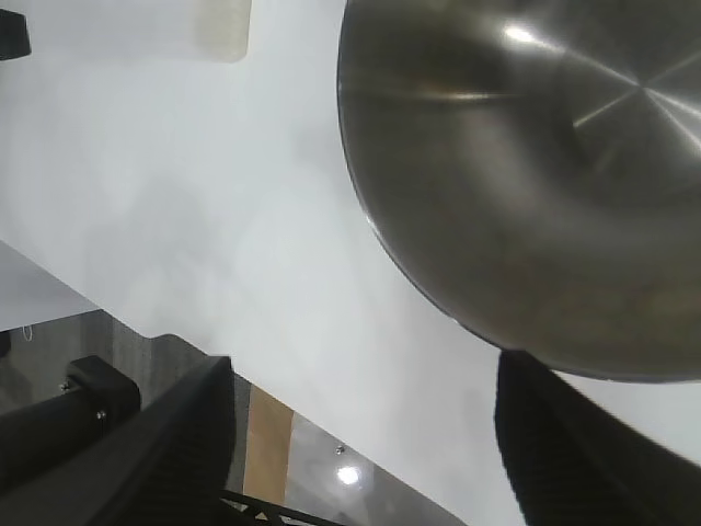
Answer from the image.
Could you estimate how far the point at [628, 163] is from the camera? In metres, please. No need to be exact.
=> 0.26 m
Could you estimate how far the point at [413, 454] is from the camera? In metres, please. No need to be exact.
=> 0.33 m
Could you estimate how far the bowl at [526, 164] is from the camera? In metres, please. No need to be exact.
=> 0.26 m
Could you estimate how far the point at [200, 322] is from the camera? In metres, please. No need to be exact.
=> 0.43 m
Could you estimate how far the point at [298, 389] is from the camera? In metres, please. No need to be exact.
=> 0.38 m
